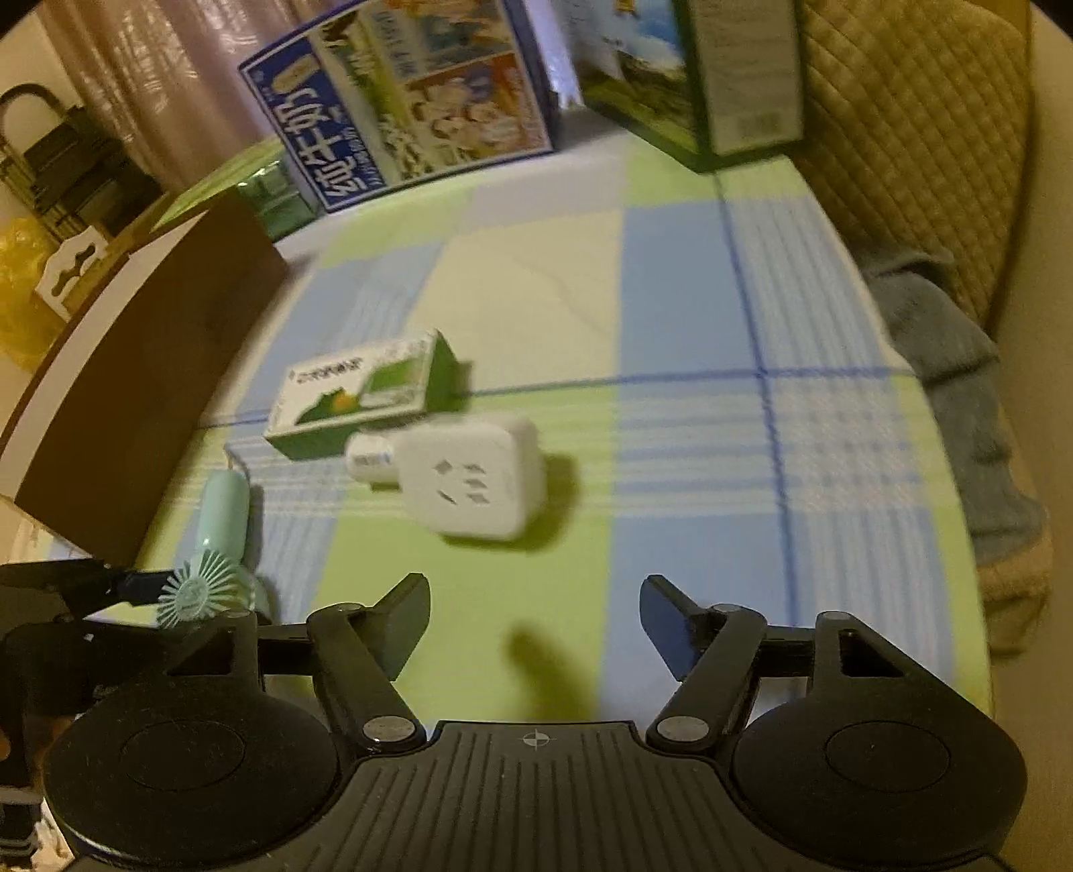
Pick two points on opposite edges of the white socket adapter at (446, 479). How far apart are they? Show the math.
Physical span ≈ 5.1 cm
Opposite edges: (443, 416), (449, 534)
Span in pixels = √((449 - 443)² + (534 - 416)²) = 118 px
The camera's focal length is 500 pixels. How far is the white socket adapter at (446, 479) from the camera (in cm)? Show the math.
Distance = focal length × physical span / span in pixels = 500 × 5.1 / 118 = 21.6 cm
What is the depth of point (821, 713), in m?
0.06
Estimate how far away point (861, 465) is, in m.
0.20
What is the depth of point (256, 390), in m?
0.35
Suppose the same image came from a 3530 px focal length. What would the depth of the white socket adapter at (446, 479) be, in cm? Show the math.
Distance = focal length × physical span / span in pixels = 3530 × 5.1 / 118 = 152.6 cm
